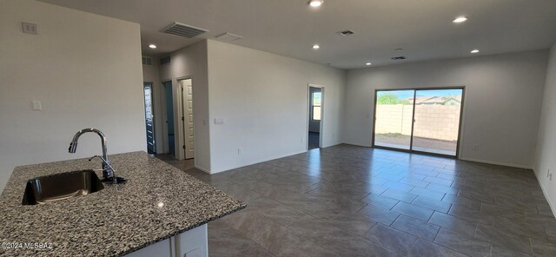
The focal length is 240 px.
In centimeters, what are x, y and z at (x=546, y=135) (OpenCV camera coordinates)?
(461, 13, 412)

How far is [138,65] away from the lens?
11.8 ft

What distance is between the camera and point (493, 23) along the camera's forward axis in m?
3.32

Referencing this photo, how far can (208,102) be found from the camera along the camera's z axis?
4.51m

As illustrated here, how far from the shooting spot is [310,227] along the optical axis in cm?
273

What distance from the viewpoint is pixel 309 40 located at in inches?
171

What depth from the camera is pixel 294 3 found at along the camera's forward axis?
108 inches

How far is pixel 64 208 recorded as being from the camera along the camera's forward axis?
1.17 meters

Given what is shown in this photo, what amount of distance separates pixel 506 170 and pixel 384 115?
10.1 ft

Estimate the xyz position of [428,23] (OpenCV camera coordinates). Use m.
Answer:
(2.13, -1.48, 3.39)

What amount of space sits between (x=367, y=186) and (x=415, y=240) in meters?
1.59

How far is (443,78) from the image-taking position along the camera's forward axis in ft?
20.1

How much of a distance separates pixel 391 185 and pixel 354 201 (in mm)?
1082

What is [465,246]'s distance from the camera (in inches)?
94.5

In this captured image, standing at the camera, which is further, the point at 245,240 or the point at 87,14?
the point at 87,14

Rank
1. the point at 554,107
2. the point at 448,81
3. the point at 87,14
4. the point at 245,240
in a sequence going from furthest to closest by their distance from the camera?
the point at 448,81 → the point at 554,107 → the point at 87,14 → the point at 245,240

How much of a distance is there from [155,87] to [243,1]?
4.37m

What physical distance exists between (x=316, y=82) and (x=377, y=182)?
359cm

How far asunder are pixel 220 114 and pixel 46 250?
12.8 ft

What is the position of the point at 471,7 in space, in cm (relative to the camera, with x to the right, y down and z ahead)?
(227, -142, 281)

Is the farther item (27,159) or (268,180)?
(268,180)

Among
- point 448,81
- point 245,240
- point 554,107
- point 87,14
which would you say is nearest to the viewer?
point 245,240

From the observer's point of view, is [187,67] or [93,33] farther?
[187,67]
